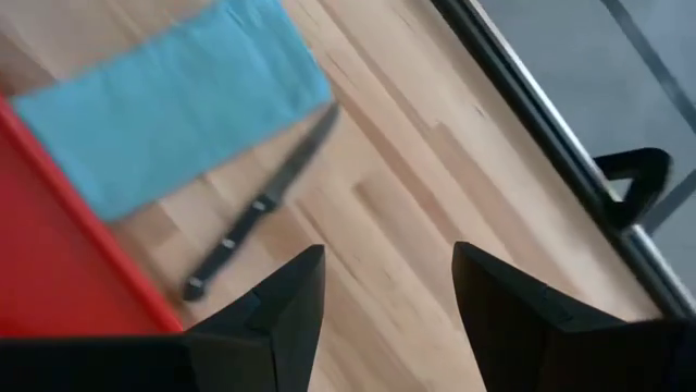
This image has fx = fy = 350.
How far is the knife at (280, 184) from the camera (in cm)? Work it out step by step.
True size ≈ 20.4 cm
Opposite edges: (184, 299), (338, 115)
Size in the image = sqrt((338 - 184)^2 + (299 - 115)^2) = 240 px
Distance from the camera = focal length * true size / size in the image = 350 * 20.4 / 240 = 29.7 cm
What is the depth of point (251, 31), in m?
0.307
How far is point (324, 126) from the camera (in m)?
0.322
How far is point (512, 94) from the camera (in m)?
0.352
